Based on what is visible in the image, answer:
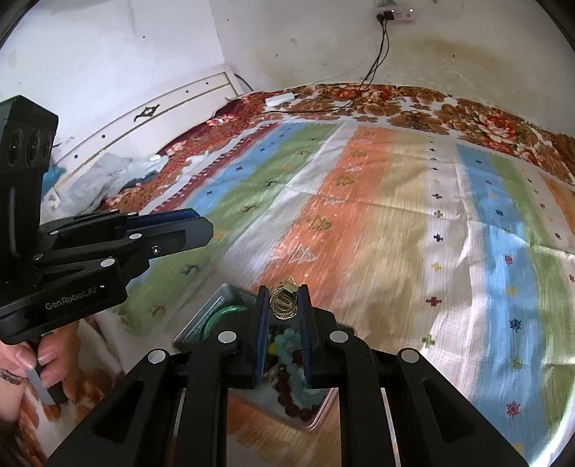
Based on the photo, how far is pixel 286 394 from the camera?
0.600ft

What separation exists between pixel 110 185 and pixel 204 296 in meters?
0.621

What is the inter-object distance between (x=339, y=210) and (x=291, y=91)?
3.111 feet

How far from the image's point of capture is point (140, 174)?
65.0cm

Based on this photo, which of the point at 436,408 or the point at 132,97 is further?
the point at 132,97

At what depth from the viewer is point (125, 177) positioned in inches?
24.90

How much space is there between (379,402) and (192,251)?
361 millimetres

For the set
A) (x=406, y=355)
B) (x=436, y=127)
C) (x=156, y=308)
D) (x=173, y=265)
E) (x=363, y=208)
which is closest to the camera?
(x=406, y=355)

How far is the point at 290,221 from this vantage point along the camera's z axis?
383 mm

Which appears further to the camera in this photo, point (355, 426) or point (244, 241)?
point (244, 241)

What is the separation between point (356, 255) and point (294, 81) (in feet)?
3.644

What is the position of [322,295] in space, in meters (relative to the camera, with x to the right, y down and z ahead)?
(0.043, 0.076, 0.272)

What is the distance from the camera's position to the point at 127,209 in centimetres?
51.9

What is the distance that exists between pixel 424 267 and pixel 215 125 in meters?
0.966

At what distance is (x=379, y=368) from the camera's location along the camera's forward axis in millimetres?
65

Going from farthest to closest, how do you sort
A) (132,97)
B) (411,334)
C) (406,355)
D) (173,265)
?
(132,97) → (173,265) → (411,334) → (406,355)

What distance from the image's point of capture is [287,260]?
32.3cm

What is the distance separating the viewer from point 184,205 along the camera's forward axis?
48.5cm

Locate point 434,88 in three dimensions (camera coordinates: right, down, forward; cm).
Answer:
(64.2, -64.1, 70.4)

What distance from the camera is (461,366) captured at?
159 mm

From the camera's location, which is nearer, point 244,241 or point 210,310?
point 210,310

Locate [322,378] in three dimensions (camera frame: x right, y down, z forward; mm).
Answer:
(11, 47, 64)

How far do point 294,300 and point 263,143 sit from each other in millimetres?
642
